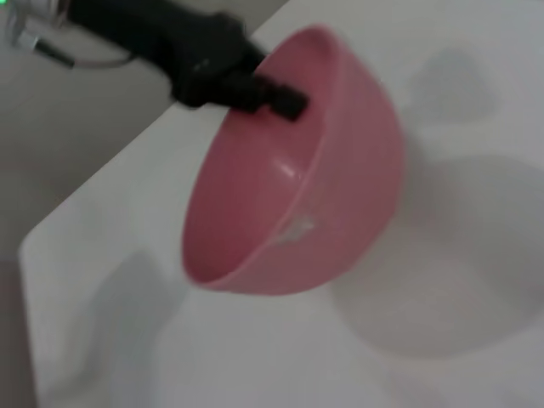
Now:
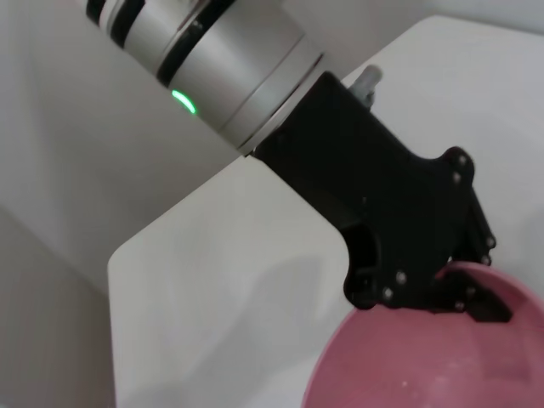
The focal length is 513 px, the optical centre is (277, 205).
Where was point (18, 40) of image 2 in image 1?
out of view
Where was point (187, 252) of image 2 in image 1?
[101, 228]
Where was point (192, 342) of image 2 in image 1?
[109, 322]
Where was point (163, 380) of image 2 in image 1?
[80, 365]
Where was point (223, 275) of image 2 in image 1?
[139, 248]
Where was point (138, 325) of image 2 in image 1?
[52, 311]
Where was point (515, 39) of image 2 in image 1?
out of view
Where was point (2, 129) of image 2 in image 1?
out of view
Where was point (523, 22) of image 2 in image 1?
out of view
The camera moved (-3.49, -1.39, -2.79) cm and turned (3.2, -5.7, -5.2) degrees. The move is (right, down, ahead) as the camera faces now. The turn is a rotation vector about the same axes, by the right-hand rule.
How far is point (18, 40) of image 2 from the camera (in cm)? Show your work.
Match in image 1: out of view, so can't triangulate
Estimated depth ≈ 85.6 cm
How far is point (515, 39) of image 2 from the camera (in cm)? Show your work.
Match in image 1: out of view, so can't triangulate
Estimated depth ≈ 57.1 cm
